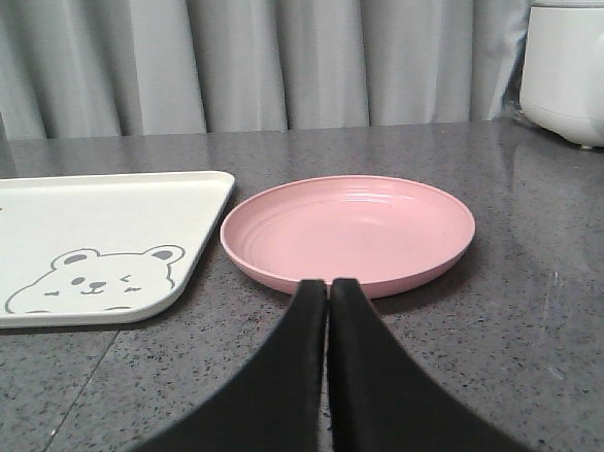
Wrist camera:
approach-axis distance from fingertips to the plate seen at (390, 233) (inches): 11.2
end effector tip to the tray seen at (99, 248) distance (inches): 14.4
TCP lateral offset to the plate seen at (390, 233) (inches; use signs: + is right): 2.1
